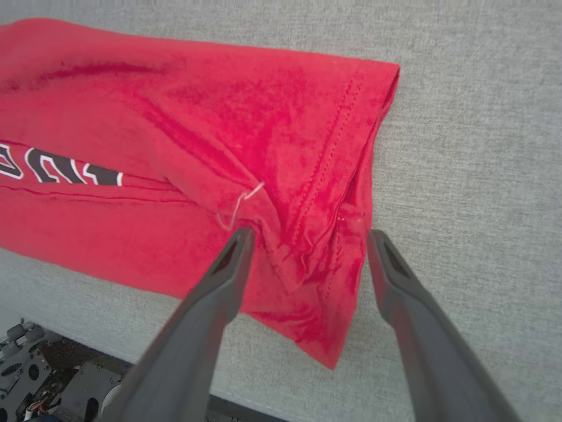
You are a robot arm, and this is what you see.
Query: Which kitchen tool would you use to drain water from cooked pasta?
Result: A colander
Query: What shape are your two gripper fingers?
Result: Long, tapering to rounded tips
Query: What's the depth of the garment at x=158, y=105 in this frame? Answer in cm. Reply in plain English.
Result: In camera coordinates, the garment at x=158, y=105 has a depth of 15 cm.
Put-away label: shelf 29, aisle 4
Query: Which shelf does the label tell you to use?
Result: Shelf 29
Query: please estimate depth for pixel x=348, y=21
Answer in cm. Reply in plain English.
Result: Pixel x=348, y=21 appears at a camera distance of 14 cm.
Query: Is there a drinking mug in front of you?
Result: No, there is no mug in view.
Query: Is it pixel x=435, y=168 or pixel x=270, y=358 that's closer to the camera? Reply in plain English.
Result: Comparing pixel x=435, y=168 and pixel x=270, y=358, the smaller distance from the camera belongs to pixel x=435, y=168.
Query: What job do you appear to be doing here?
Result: I appear to be folding or straightening a red garment.
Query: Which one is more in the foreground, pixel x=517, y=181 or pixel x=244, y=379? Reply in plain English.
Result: In this photo, of pixel x=517, y=181 and pixel x=244, y=379, the one closer to the camera is pixel x=517, y=181.
